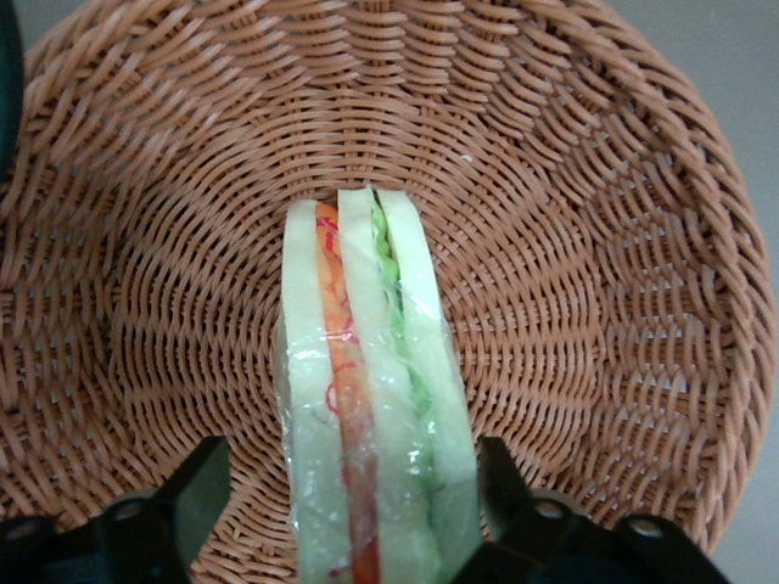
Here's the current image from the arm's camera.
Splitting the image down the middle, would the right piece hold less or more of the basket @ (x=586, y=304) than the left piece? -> More.
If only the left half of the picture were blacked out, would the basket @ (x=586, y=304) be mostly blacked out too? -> No.
